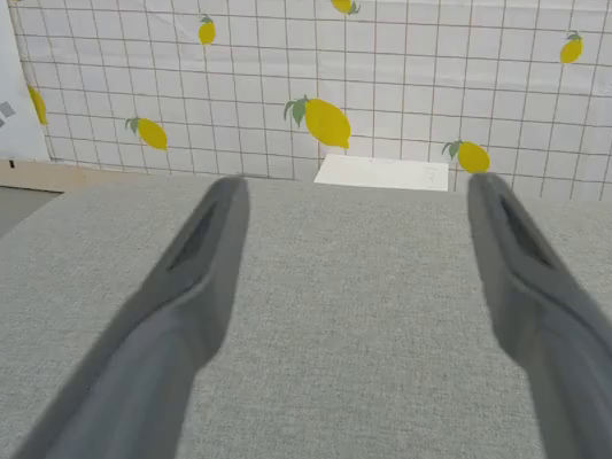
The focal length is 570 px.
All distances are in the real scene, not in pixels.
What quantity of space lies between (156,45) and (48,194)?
446mm

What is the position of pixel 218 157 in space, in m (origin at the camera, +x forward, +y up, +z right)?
(1.060, 0.138, -0.164)

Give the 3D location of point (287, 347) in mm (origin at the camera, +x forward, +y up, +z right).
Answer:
(303, -60, -9)

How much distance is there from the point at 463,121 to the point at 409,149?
0.348 feet

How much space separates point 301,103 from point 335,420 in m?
0.760

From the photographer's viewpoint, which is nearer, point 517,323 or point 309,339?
point 517,323

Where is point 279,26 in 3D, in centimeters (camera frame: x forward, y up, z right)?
(89.2, 33.5, -4.4)

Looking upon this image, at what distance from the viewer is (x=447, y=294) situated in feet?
1.086

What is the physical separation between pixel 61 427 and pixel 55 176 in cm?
121.5

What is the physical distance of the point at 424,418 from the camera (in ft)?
0.859

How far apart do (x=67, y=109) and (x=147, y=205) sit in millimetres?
731

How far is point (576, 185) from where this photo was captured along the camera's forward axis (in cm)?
92.6

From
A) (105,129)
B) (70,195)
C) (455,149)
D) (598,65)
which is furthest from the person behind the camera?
(105,129)

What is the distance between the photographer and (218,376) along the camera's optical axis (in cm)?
29.0

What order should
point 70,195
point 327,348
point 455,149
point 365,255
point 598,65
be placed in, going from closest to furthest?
point 327,348
point 365,255
point 70,195
point 598,65
point 455,149

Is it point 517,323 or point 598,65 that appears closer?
point 517,323

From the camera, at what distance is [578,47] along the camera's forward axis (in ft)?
2.645

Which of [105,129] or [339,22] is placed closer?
[339,22]

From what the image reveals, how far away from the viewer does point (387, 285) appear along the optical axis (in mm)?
342

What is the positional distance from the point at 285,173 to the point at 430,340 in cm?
76.7

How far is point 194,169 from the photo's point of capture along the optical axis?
1081 mm

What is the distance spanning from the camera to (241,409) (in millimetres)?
274

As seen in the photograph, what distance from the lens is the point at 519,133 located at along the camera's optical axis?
35.58 inches
